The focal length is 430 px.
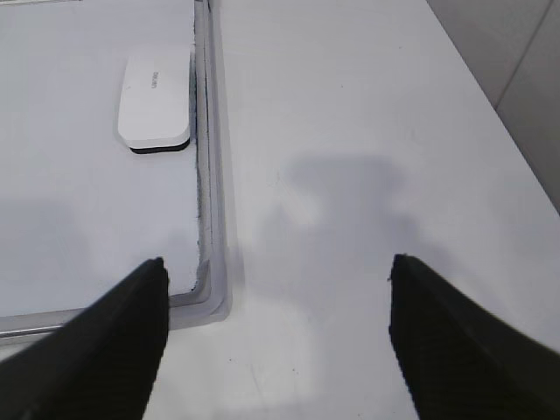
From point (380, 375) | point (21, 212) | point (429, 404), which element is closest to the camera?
point (429, 404)

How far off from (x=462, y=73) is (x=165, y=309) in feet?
1.54

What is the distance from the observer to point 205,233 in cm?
35.7

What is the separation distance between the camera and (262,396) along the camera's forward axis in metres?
0.29

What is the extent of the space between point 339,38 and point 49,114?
0.33m

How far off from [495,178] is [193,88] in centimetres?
31.5

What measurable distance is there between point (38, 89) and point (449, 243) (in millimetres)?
436

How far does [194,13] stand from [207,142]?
220 millimetres

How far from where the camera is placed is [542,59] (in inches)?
18.62

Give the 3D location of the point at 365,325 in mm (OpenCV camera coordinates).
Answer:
(61, 97, 317)

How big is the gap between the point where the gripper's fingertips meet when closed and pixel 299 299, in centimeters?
21.5

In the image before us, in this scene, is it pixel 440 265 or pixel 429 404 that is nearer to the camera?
pixel 429 404

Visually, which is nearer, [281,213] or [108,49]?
[281,213]

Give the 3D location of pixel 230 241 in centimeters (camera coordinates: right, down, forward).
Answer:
(-4.3, 3.9, 35.7)

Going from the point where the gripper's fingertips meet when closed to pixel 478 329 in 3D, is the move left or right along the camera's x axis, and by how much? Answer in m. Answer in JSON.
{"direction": "right", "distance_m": 0.038}

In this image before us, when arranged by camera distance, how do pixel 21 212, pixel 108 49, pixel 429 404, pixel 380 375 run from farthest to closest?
1. pixel 108 49
2. pixel 21 212
3. pixel 380 375
4. pixel 429 404

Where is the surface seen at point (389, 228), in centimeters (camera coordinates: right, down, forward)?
(9.2, 3.0, 36.7)

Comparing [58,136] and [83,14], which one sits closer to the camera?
[58,136]

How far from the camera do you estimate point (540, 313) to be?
324mm

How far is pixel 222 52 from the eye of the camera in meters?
0.51

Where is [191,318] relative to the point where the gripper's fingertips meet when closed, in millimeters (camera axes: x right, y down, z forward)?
(-63, 62, 183)

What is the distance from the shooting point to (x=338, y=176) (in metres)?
0.40

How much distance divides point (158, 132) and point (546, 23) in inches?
16.44

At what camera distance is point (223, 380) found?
0.29 meters

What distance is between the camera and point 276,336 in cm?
31.2

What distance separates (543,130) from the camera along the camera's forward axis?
1.599ft

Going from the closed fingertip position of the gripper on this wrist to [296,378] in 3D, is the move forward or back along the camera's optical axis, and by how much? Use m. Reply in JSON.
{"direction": "forward", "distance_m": 0.174}
